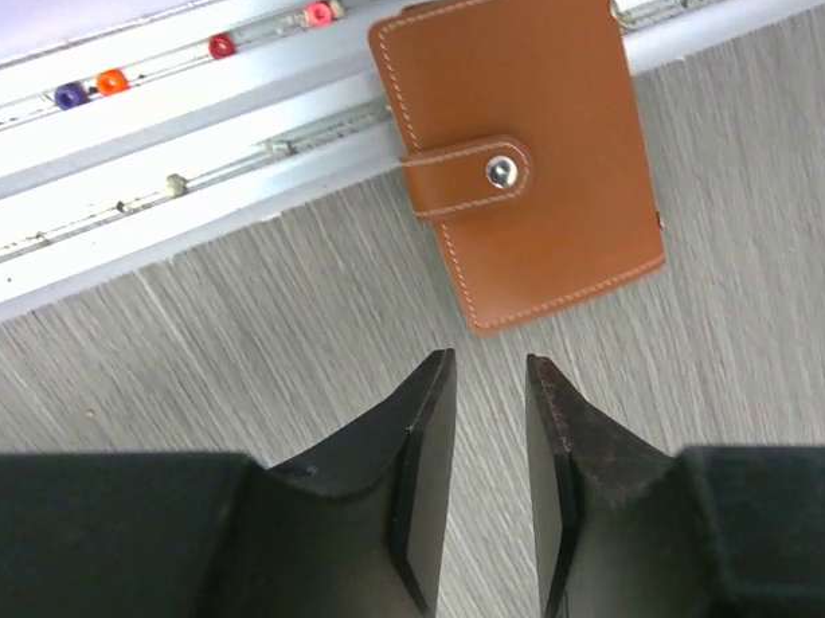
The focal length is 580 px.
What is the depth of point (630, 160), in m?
0.200
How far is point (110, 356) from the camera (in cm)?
18.4
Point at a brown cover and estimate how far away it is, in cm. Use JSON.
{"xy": [500, 59], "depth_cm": 17.9}
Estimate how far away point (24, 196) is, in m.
0.188
